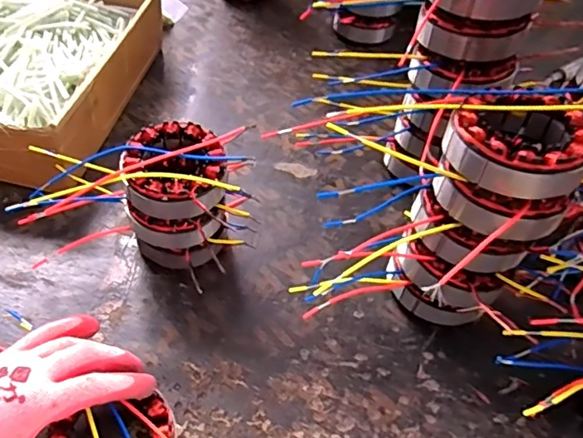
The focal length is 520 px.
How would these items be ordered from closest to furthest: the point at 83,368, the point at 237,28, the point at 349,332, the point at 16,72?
the point at 83,368 < the point at 349,332 < the point at 16,72 < the point at 237,28

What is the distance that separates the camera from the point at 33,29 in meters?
0.594

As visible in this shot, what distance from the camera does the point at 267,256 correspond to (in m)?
0.500

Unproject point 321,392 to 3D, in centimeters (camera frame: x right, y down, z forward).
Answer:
(2.2, 13.7, 42.0)

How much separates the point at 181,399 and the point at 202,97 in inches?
15.23

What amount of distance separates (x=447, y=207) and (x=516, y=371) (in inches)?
6.31

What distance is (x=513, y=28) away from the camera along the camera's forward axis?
0.447 metres

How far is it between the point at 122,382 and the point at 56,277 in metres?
0.163

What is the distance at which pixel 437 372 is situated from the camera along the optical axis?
445mm

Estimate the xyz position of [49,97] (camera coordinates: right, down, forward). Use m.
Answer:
(-0.260, -0.131, 0.528)

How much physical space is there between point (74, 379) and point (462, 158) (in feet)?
0.962

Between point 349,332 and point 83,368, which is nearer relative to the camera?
point 83,368

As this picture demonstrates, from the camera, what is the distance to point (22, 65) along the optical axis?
0.547 metres

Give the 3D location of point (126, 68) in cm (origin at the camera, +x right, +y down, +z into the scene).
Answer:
(-19.0, -17.3, 57.8)

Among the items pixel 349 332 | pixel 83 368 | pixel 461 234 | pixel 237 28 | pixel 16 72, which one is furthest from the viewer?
pixel 237 28

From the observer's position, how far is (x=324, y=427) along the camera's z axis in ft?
1.323

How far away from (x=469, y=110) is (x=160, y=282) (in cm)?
28.8

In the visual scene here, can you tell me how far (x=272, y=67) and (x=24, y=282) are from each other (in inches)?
17.00

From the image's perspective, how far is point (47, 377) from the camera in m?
0.316

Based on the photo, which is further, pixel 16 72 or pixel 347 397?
pixel 16 72

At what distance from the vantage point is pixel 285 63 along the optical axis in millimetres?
720

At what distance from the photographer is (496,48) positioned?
47.7cm

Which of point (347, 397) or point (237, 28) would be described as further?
point (237, 28)
